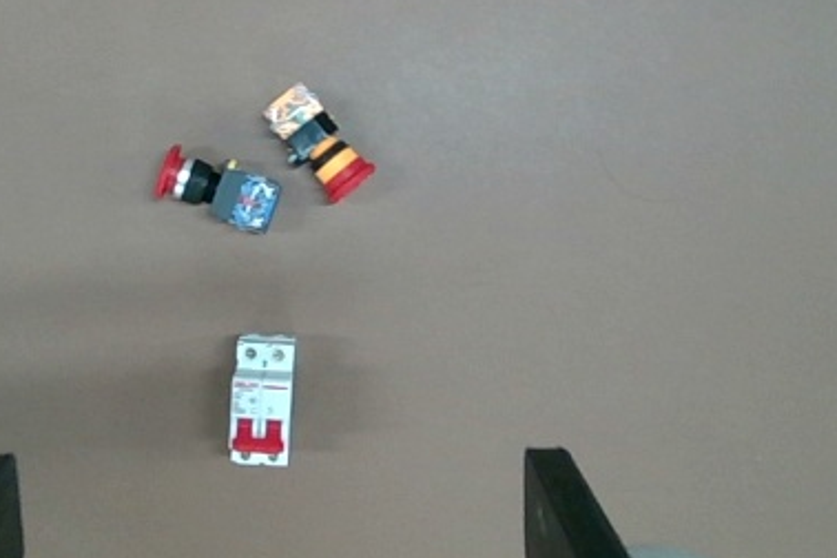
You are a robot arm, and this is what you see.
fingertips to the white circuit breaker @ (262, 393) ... 36.3 cm
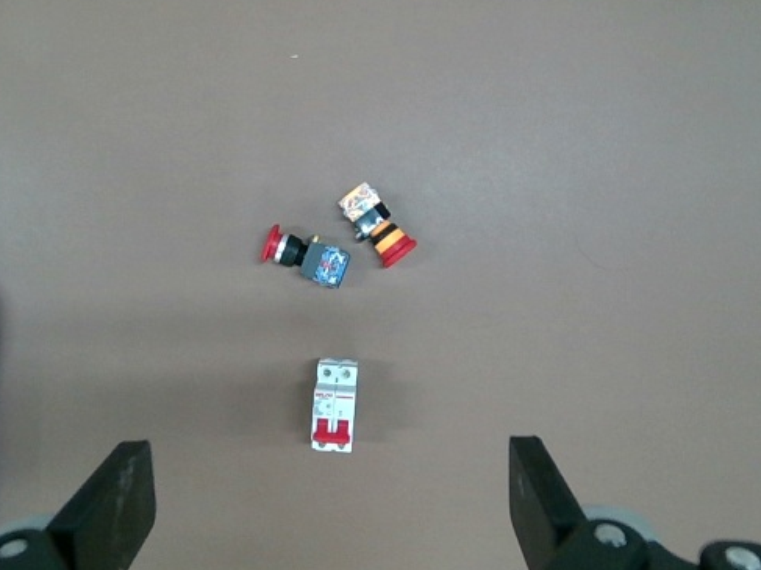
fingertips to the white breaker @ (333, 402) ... 36.3 cm
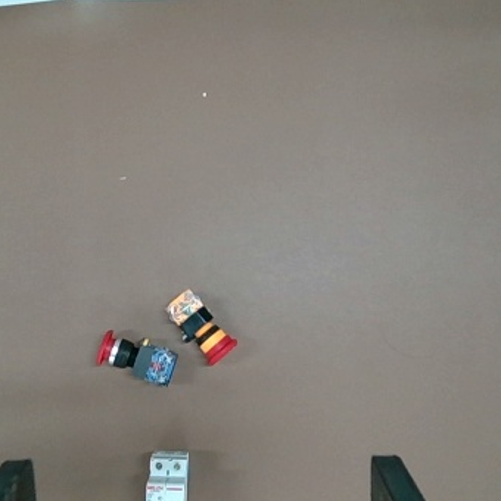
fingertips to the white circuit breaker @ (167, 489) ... 40.1 cm
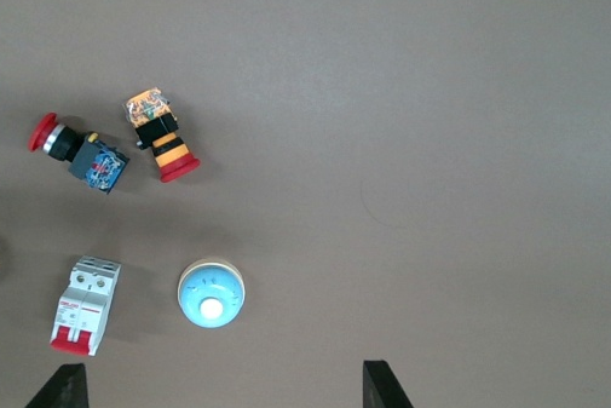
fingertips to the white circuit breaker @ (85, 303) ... 25.8 cm
